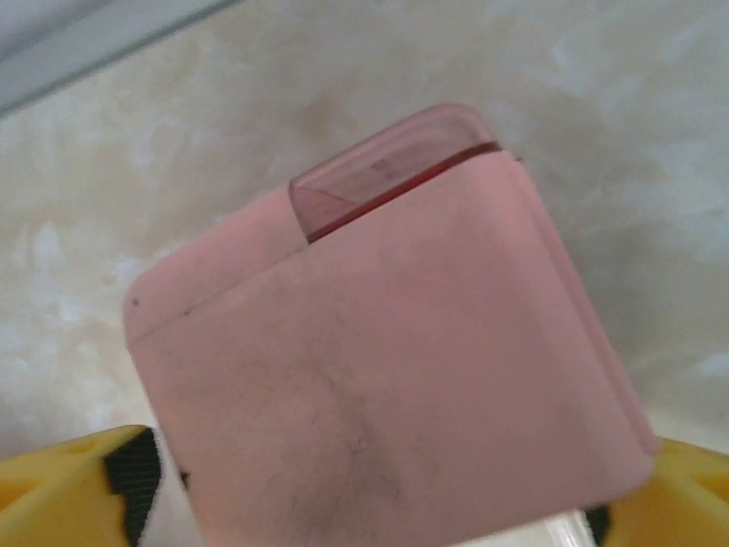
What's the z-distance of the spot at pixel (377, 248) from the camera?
Maybe 0.070 metres.
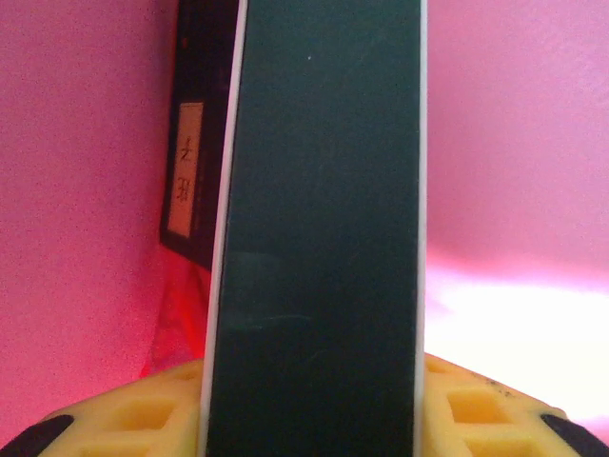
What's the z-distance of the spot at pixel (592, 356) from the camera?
Maybe 0.145 metres.
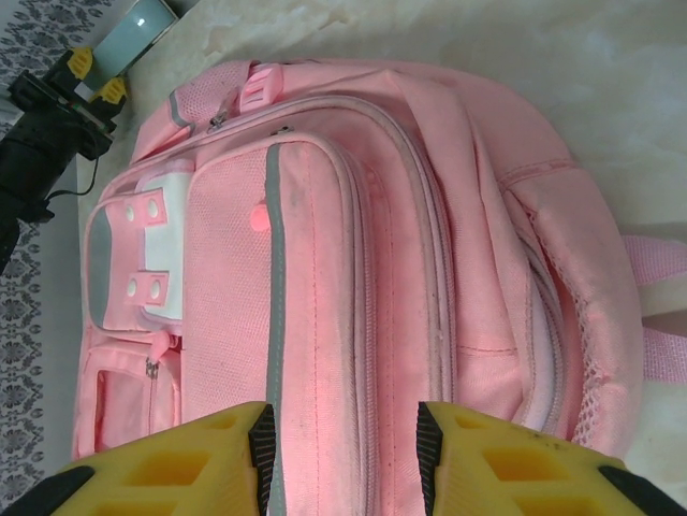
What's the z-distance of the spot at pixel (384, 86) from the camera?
Maybe 0.216 metres.
